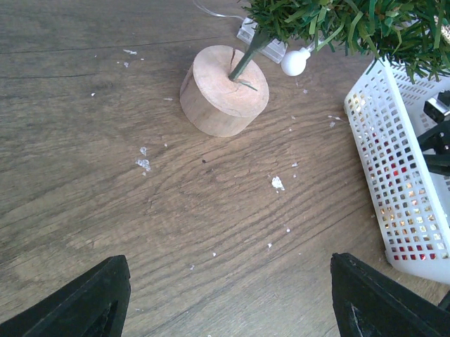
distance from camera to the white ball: 0.172 m
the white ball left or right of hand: Right
